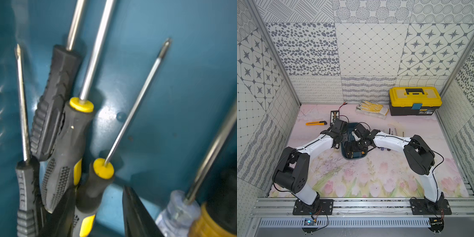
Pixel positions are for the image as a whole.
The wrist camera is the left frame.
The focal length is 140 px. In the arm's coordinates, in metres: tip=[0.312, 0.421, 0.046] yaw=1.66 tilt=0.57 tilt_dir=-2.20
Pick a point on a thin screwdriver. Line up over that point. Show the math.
Thin screwdriver: at (103, 168)
Going straight down, the gripper lands at: (98, 196)
Error right in the picture ≈ 0.003 m
Error up in the picture ≈ 0.019 m
Picture right, in the arm's axes = (cos(yaw), sin(yaw)) = (cos(1.66), sin(1.66)) = (-0.089, 0.996)
Picture up, in the arm's axes = (-sin(yaw), cos(yaw)) = (-0.996, -0.089)
Move = error right × picture right + error up × picture up = 0.003 × (-0.089, 0.996) + 0.019 × (-0.996, -0.089) = (-0.019, 0.001) m
New position = tip + move = (0.312, 0.421) + (-0.019, 0.001) = (0.293, 0.422) m
Distance to move = √((-0.019)² + 0.001²) = 0.019 m
Lined up before the move (within 0.02 m)? 0.019 < 0.02, so yes
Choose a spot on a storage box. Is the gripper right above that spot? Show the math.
Storage box: at (193, 55)
Going straight down, the gripper lands at: (98, 196)
Error right in the picture ≈ 0.048 m
Error up in the picture ≈ 0.080 m
Picture right, in the arm's axes = (cos(yaw), sin(yaw)) = (cos(1.66), sin(1.66)) = (-0.089, 0.996)
Picture up, in the arm's axes = (-sin(yaw), cos(yaw)) = (-0.996, -0.089)
Move = error right × picture right + error up × picture up = 0.048 × (-0.089, 0.996) + 0.080 × (-0.996, -0.089) = (-0.084, 0.041) m
New position = tip + move = (0.312, 0.421) + (-0.084, 0.041) = (0.228, 0.462) m
Distance to move = √((-0.084)² + 0.041²) = 0.093 m
Lined up (within 0.02 m)? 0.093 ≥ 0.02, so no
